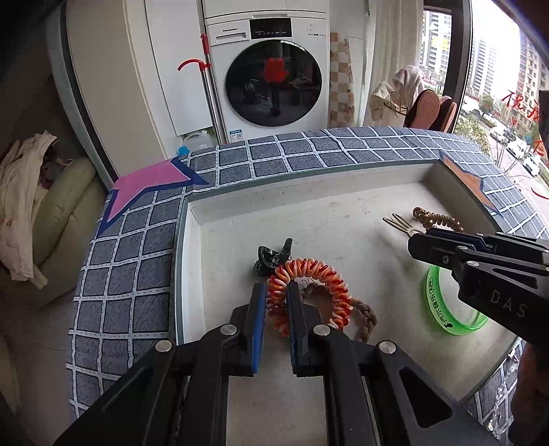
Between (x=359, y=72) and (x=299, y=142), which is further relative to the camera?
(x=359, y=72)

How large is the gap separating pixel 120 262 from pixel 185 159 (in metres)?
0.171

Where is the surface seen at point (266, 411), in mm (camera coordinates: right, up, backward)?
(-7, -107, -95)

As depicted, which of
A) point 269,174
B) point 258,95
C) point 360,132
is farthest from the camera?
point 258,95

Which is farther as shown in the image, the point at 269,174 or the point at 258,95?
the point at 258,95

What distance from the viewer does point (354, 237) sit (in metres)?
0.170

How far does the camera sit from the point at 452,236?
0.116 meters

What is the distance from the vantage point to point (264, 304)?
9.9 cm

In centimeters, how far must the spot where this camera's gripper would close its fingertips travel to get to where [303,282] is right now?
1.9

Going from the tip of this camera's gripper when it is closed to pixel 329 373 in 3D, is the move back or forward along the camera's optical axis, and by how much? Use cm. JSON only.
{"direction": "back", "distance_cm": 7.6}

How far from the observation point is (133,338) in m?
0.127

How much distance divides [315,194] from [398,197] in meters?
0.094

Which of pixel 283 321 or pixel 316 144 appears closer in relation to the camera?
pixel 283 321

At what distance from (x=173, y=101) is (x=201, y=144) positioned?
0.947 feet

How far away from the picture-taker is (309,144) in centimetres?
27.0

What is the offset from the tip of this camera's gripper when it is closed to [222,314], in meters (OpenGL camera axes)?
(-0.038, -0.021, -0.007)

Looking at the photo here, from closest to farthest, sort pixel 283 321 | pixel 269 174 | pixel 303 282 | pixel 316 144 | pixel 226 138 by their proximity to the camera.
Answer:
pixel 283 321
pixel 303 282
pixel 269 174
pixel 316 144
pixel 226 138

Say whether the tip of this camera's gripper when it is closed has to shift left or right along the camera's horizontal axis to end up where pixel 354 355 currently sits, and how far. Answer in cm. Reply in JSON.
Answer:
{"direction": "right", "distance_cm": 2.7}

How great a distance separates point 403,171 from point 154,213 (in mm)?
285

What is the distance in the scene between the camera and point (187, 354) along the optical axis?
0.215 ft

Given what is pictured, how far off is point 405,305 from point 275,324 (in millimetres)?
96

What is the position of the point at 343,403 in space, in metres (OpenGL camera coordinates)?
(0.018, -0.045, -0.041)

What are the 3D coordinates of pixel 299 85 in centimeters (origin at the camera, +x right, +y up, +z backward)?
(11.5, 76.1, -88.0)

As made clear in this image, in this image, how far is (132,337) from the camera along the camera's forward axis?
0.128m

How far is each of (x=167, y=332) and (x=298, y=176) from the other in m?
0.167

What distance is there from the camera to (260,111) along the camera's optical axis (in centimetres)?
96.1

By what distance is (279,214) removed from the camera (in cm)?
19.1
